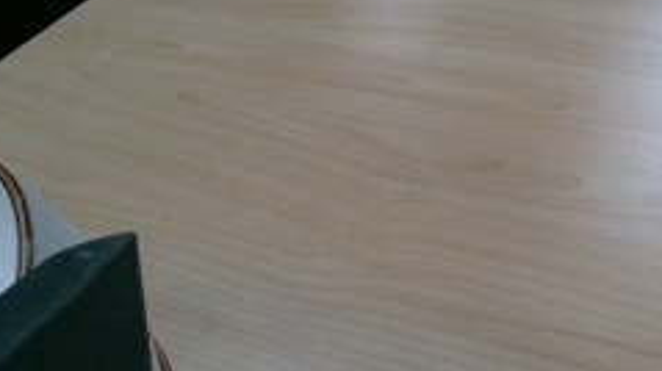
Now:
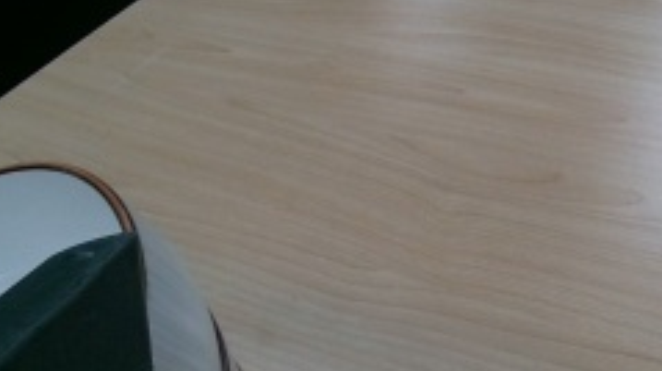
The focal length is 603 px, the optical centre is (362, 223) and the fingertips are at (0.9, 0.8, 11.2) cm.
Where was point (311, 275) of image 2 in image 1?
[254, 264]
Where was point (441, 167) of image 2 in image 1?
[387, 156]
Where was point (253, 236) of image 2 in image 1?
[198, 227]
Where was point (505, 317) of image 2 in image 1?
[442, 299]
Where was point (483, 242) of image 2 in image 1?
[423, 227]
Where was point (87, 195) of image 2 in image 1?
out of view
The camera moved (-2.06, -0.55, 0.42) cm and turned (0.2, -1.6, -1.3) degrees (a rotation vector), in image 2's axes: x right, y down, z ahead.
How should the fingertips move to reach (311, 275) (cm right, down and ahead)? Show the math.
In image 1: (254, 264)
Lens distortion: small
Corrected for the turn = (254, 264) rotated by (-0.2, 1.6, 1.3) degrees = (270, 264)
Disparity in x = 270 − 311 = -41 px
Pixels from centre = 270 − 362 = -92 px
Depth = (focal length × move right − pixels from centre × move ahead) ÷ disparity = (603 × (-2.06) − (-92) × 0.42) ÷ (-41) = (-1242.18 − (-38.64)) ÷ (-41) = -1203.54 ÷ (-41) = 29.4 cm
Right of the camera = (x − centre x) × depth ÷ focal length = (311 − 362) × 29.4 ÷ 603 = -2.5 cm
Down from the camera = (y − centre y) × depth ÷ focal length = (275 − 223) × 29.4 ÷ 603 = 2.5 cm
Offset = (right, down, depth) − fingertips = (-2.5, 2.5, 29.4) − (0.9, 0.8, 11.2) = (-3.4, 1.7, 18.2) cm
If I closed now, would that point be between the fingertips? no
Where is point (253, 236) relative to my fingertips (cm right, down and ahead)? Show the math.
In image 1: (198, 227)
Lens distortion: small
Corrected for the turn = (198, 227) rotated by (-0.2, 1.6, 1.3) degrees = (216, 226)
Disparity in x = 216 − 253 = -37 px
Pixels from centre = 216 − 362 = -146 px
Depth = (focal length × move right − pixels from centre × move ahead) ÷ disparity = (603 × (-2.06) − (-146) × 0.42) ÷ (-37) = (-1242.18 − (-61.32)) ÷ (-37) = -1180.86 ÷ (-37) = 31.9 cm
Right of the camera = (x − centre x) × depth ÷ focal length = (253 − 362) × 31.9 ÷ 603 = -5.8 cm
Down from the camera = (y − centre y) × depth ÷ focal length = (236 − 223) × 31.9 ÷ 603 = 0.7 cm
Offset = (right, down, depth) − fingertips = (-5.8, 0.7, 31.9) − (0.9, 0.8, 11.2) = (-6.7, -0.1, 20.7) cm
If I closed now, would that point be between the fingertips? no
